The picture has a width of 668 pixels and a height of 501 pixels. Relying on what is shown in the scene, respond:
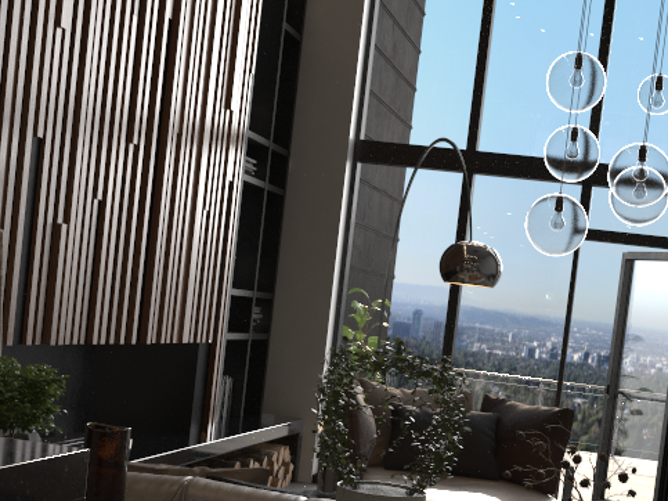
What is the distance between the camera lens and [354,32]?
349 inches

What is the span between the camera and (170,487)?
323 centimetres

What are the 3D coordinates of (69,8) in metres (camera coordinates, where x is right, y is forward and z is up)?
(-1.07, 5.25, 0.97)

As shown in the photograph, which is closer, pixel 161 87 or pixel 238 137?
pixel 161 87

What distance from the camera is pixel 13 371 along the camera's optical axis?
3128mm

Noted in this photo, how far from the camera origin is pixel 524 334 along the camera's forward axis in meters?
8.68

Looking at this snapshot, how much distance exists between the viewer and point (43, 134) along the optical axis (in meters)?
5.13

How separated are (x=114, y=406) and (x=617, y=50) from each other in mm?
4359

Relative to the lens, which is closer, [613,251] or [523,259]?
[523,259]

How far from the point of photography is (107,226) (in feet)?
18.7

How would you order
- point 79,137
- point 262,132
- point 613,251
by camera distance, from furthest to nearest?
1. point 613,251
2. point 262,132
3. point 79,137

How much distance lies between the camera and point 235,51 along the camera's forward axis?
280 inches

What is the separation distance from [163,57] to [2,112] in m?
1.48

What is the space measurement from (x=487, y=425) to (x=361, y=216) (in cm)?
254

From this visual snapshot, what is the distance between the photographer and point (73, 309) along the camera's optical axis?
5.51m

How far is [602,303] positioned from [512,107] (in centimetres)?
1740

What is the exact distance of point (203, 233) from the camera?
696 cm

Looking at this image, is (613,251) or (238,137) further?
(613,251)

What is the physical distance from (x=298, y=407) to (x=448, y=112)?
241cm

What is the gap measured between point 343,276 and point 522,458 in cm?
260

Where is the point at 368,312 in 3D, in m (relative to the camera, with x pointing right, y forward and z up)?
(0.26, 8.98, -0.46)

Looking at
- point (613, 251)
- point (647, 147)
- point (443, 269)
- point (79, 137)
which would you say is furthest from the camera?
point (613, 251)

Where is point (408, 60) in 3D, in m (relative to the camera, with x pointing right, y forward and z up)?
(0.56, 9.04, 1.37)
